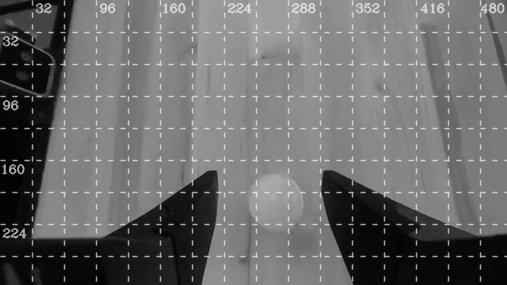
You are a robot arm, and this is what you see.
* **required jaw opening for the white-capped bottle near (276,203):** 3 cm
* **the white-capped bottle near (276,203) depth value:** 12 cm
